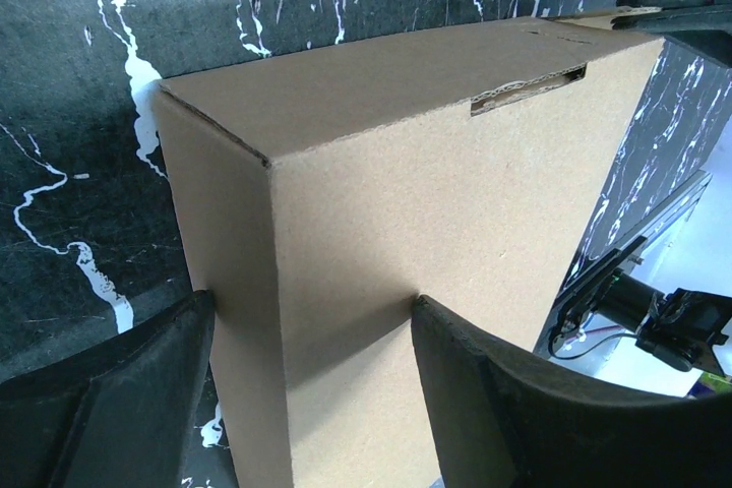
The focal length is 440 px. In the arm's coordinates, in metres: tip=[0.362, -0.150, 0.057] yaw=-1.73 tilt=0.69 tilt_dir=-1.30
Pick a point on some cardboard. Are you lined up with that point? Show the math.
Cardboard: at (389, 162)
Going straight down, the gripper lands at: (310, 300)
Gap right in the picture ≈ 0.005 m
Gap up in the picture ≈ 0.058 m
Picture right, in the arm's axes = (cos(yaw), sin(yaw)) = (cos(-1.73), sin(-1.73)) = (-0.159, -0.987)
Picture up, in the arm's axes = (-sin(yaw), cos(yaw)) = (0.987, -0.159)
Move = gap right × picture right + gap up × picture up = 0.005 × (-0.159, -0.987) + 0.058 × (0.987, -0.159) = (0.056, -0.014) m
New position = tip + move = (0.362, -0.150) + (0.056, -0.014) = (0.418, -0.164) m
Distance to move = √(0.056² + (-0.014)²) = 0.058 m
Lined up (within 0.02 m)? 0.058 ≥ 0.02, so no
